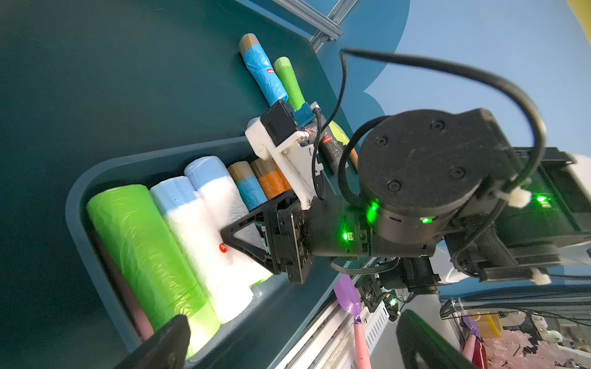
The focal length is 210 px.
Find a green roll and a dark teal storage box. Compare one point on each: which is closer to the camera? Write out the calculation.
Green roll: at (142, 247), depth ≈ 16.9 cm
Dark teal storage box: at (253, 341), depth ≈ 25.8 cm
Comparison: 16.9 < 25.8
Closer: green roll
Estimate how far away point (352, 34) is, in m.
0.68
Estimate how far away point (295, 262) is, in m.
0.18
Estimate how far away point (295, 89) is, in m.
0.51
